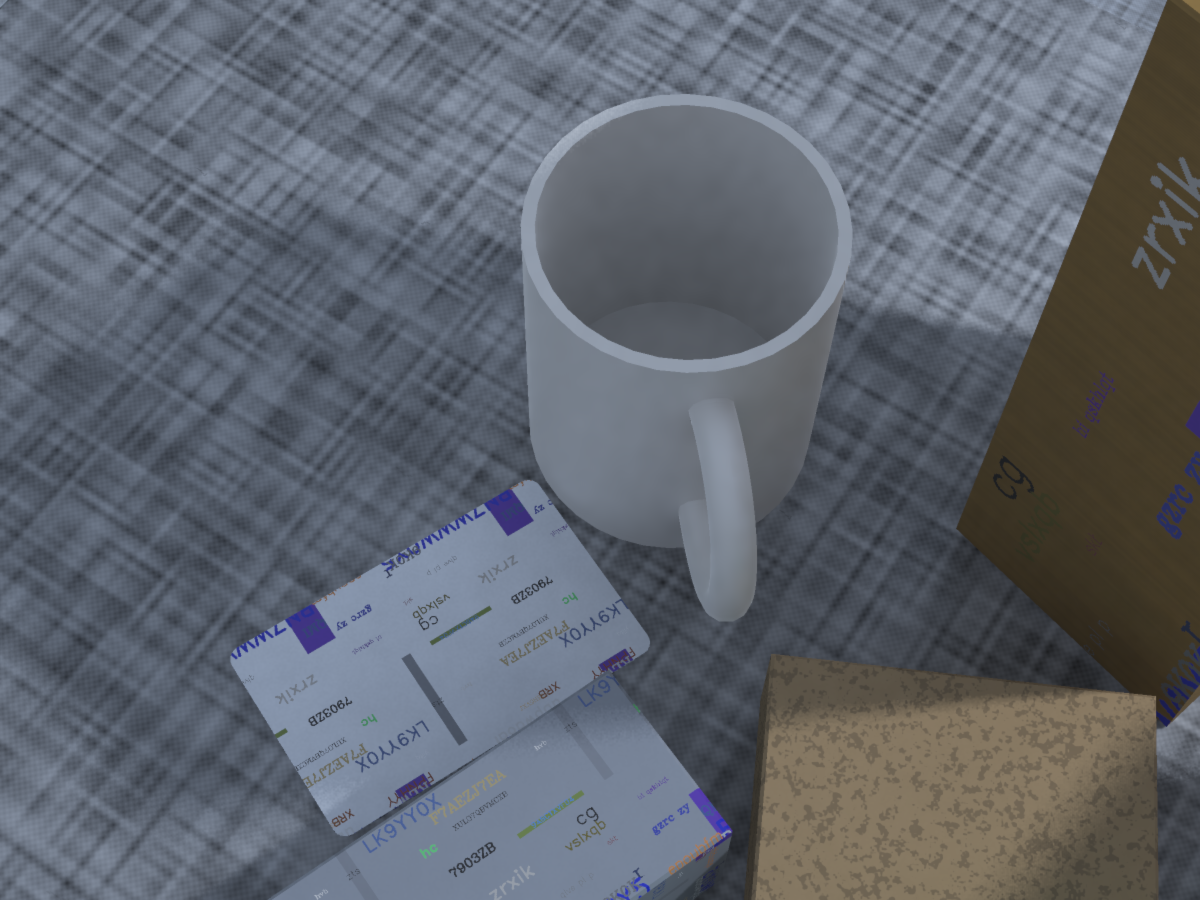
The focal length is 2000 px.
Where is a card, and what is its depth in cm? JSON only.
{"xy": [437, 655], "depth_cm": 47.3}
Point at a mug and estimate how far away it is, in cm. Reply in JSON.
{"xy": [681, 279], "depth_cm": 50.4}
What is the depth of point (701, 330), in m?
0.510
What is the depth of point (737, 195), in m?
0.466
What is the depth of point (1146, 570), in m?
0.429
